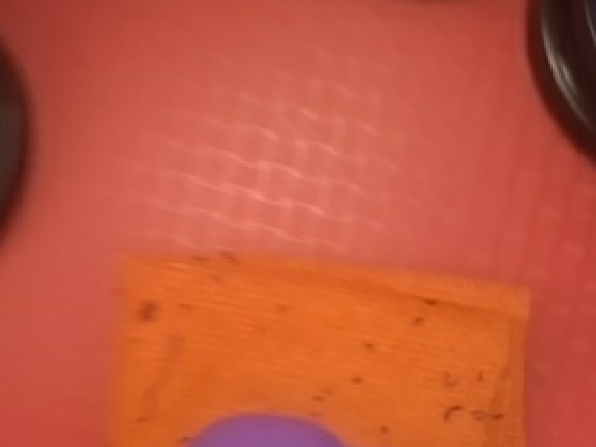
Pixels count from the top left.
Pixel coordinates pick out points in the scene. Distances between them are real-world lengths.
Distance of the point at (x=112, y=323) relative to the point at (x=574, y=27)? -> ~138 mm
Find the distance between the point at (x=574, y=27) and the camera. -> ~168 mm
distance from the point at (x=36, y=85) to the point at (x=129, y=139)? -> ~29 mm
